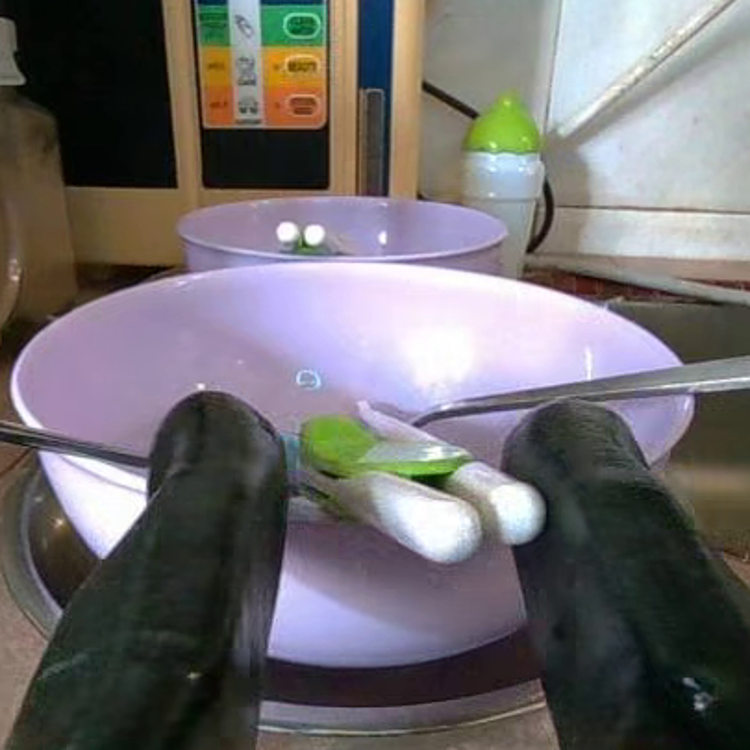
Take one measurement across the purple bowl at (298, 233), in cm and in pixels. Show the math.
Real span: about 14.3 cm
Edges: (180, 233), (504, 235)
Apparent span = sqrt((504 - 180)^2 + (235 - 233)^2) = 324 px
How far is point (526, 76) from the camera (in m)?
0.533
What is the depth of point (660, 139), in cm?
54.2
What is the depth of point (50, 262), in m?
0.367
